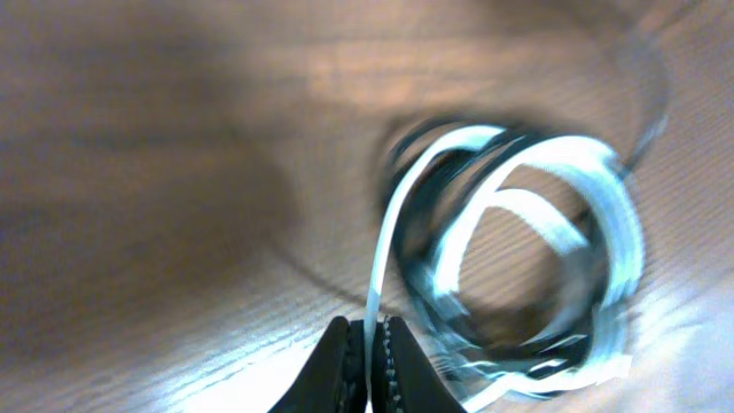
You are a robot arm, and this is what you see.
What's the distance to the surface at <552, 111> from the camera position (inches)? No need to be exact.

~7 in

is the surface at <430, 64> closer than 10 in to the camera

Yep

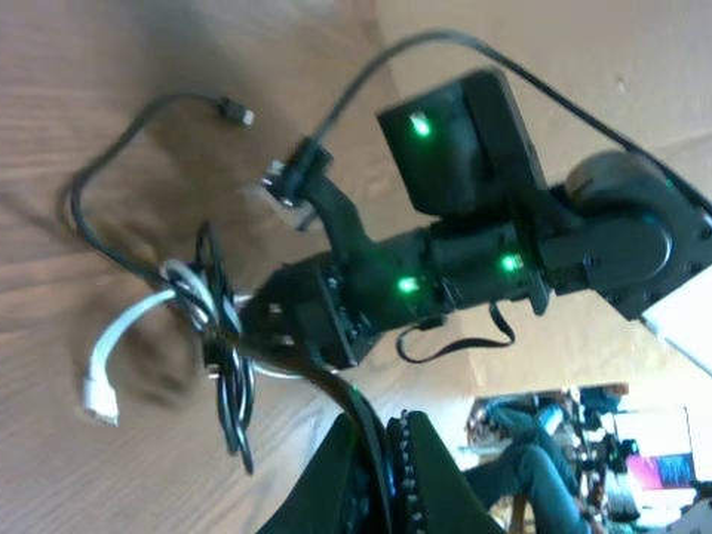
What's the distance to the plain tan panel @ <619, 61> from the camera position (inches)? No need to be exact.

~29 in

is the surface at <602, 77> closer than 70 in to the camera

Yep

